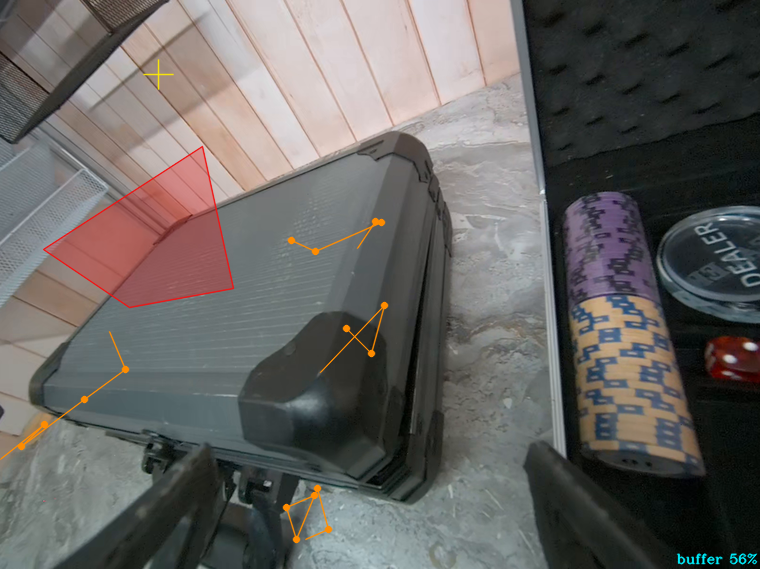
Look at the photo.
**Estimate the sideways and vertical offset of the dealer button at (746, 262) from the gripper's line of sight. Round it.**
Jog 0.18m to the right and 0.03m up.

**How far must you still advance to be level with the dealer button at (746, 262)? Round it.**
Close to 0.08m.

